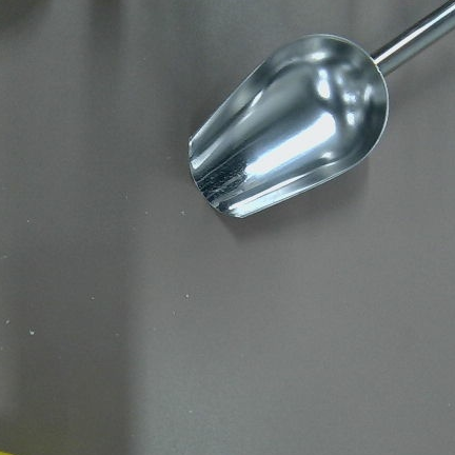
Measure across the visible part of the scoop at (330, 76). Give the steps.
Physical size ≈ 8.8 cm
Opposite edges: (299, 40), (380, 136)
Size in pixels = √((380 − 299)² + (136 − 40)²) = 126 px
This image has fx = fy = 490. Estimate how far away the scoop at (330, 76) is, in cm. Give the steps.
Distance from the camera = focal length × physical size / size in pixels = 490 × 8.8 / 126 = 34.2 cm
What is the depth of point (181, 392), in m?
0.368
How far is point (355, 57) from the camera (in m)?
0.335
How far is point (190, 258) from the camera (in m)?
0.368
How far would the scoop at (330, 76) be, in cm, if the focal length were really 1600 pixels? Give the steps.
Distance from the camera = focal length × physical size / size in pixels = 1600 × 8.8 / 126 = 111.7 cm
